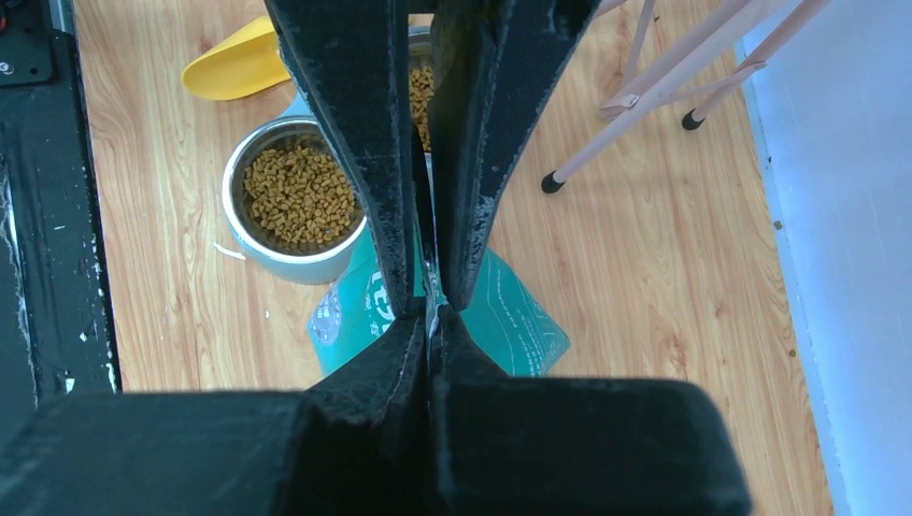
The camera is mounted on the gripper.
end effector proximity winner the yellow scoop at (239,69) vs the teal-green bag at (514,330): The teal-green bag
